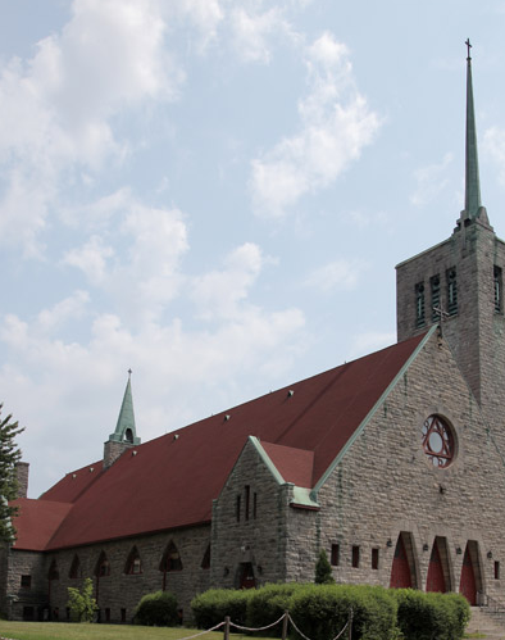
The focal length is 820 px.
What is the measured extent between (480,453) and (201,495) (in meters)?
10.7

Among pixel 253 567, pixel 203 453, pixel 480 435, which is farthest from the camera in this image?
pixel 203 453

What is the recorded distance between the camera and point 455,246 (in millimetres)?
43203

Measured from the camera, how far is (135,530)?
34.2 metres

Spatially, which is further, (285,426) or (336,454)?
(285,426)

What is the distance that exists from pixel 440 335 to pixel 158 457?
18.1 metres

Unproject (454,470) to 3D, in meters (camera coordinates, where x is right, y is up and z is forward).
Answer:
(7.36, -5.47, 29.82)

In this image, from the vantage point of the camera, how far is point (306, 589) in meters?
19.4

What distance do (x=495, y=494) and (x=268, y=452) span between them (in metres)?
10.1

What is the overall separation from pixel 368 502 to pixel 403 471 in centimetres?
211

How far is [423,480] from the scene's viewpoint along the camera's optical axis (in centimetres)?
2859

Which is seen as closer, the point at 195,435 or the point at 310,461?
the point at 310,461

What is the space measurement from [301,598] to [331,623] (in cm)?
108

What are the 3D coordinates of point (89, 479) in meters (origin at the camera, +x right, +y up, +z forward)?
(-10.24, -9.97, 51.42)

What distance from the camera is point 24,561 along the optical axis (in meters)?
43.0

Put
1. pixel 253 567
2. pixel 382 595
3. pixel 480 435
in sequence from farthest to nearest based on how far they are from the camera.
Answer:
pixel 480 435 → pixel 253 567 → pixel 382 595

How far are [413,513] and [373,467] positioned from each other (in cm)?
238

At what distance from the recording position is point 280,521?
24331mm

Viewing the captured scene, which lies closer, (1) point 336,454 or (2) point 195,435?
(1) point 336,454

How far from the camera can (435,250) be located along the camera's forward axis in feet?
146

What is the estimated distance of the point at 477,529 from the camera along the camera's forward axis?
98.0 feet

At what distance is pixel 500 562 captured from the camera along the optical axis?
3041cm

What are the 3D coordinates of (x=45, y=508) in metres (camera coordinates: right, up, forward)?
(-11.81, -10.76, 46.82)
